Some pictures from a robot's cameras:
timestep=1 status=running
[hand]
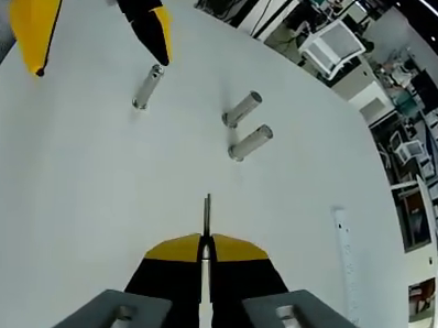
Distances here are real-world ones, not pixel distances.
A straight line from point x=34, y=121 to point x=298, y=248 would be three hundred seventy-one millimetres long.
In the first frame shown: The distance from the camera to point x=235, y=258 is ninety-one millimetres.
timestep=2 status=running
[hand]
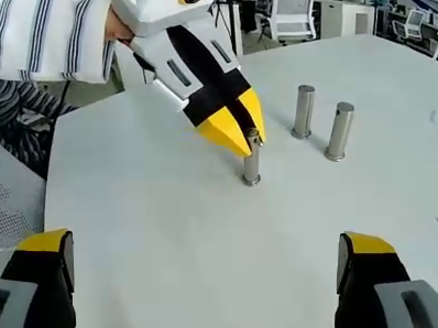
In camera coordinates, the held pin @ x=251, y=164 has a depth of two hundred thirteen millimetres.
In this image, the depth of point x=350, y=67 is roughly four hundred forty-seven millimetres.
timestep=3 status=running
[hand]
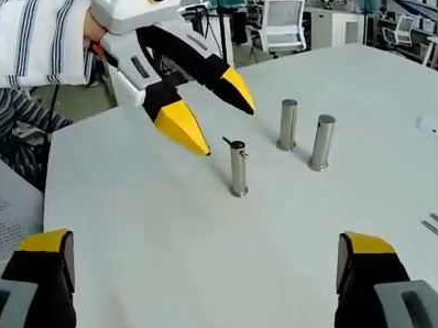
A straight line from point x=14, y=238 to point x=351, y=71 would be seven hundred sixty millimetres long.
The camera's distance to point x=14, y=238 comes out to one hundred seventy-nine millimetres.
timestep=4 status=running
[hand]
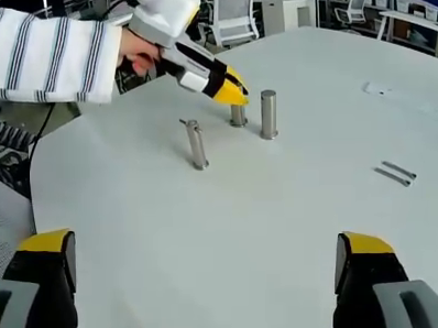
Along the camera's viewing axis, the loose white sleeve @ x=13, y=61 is one hundred sixty-six millimetres out.
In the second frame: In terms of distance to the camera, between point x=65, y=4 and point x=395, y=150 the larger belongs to point x=395, y=150.
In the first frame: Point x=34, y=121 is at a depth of one hundred seventy-six millimetres.
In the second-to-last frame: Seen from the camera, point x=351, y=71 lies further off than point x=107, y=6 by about three hundred eighty-eight millimetres.
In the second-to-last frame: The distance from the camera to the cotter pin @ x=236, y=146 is two hundred eight millimetres.
